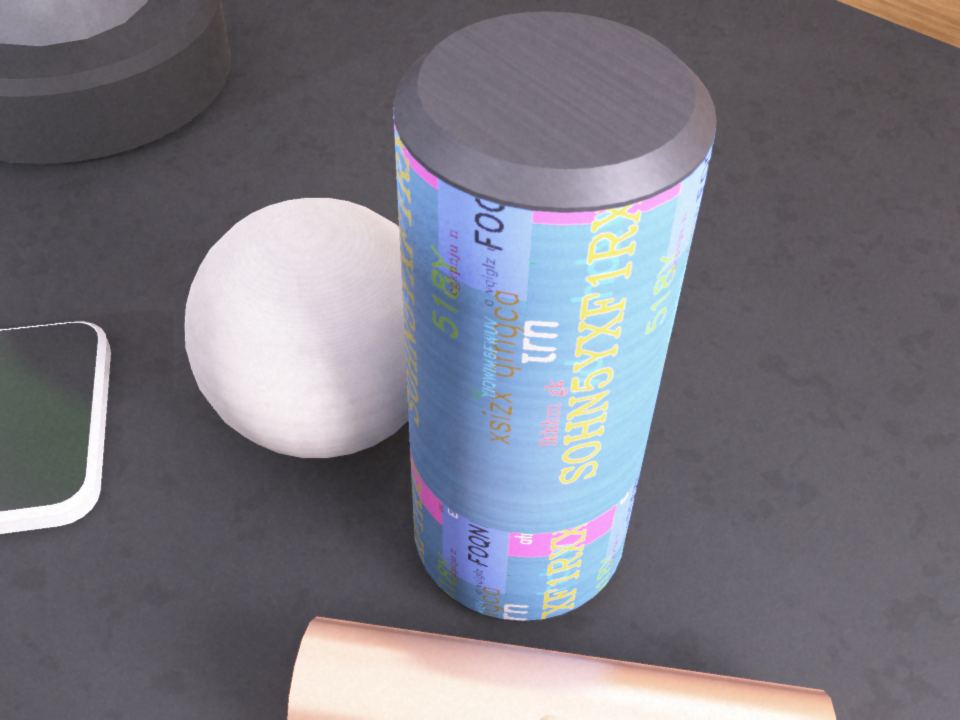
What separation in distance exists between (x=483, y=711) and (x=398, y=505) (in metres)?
0.074

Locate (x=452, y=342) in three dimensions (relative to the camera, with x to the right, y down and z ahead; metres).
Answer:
(-0.005, -0.003, 0.185)

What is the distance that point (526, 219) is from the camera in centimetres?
15.7

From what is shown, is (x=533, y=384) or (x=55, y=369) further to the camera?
(x=55, y=369)

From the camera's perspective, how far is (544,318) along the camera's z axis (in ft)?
0.566

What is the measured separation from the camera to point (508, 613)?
0.246 m

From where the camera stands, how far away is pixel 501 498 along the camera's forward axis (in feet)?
0.696

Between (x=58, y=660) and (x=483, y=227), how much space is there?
15.7 centimetres

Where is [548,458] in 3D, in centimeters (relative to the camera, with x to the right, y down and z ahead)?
(1.3, 1.9, 20.1)

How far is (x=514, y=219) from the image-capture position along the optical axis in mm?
158

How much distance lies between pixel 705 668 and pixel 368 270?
122 millimetres

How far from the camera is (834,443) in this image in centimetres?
29.2

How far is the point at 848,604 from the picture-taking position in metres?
0.258

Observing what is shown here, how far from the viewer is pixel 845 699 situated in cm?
24.1

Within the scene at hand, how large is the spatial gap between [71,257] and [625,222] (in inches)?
9.22

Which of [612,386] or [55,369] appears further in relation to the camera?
[55,369]
